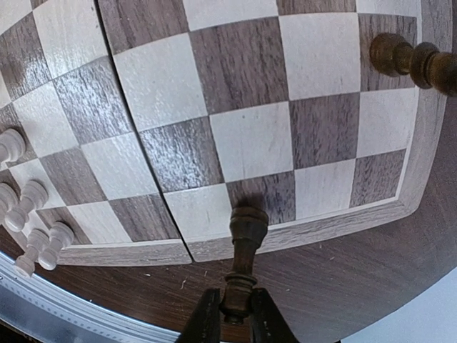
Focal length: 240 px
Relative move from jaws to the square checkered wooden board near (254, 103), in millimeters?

6 mm right; 75 mm up; 24 mm forward

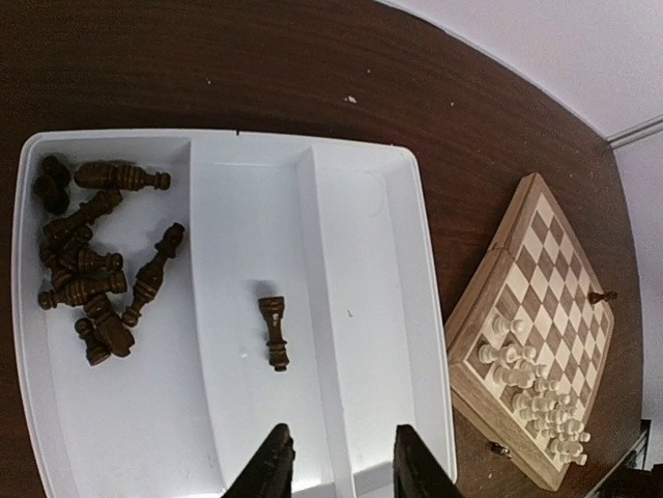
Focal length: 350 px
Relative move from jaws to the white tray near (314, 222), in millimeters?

21 mm left; 12 mm up; 160 mm forward

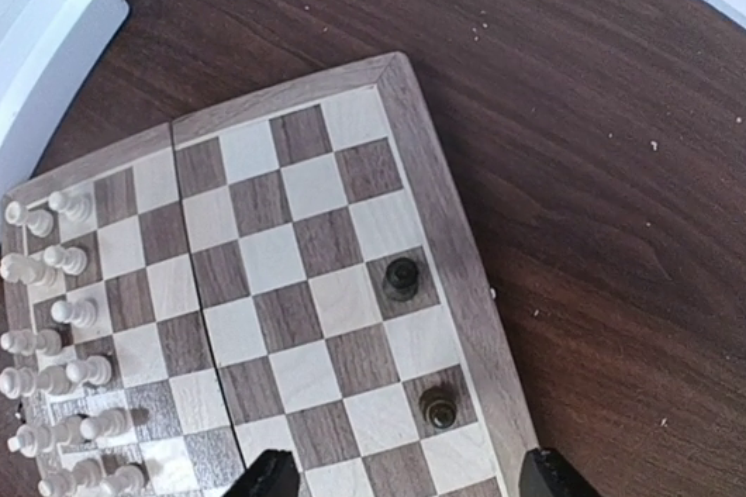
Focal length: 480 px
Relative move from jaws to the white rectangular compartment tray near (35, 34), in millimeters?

311 mm left; 111 mm up; 274 mm forward

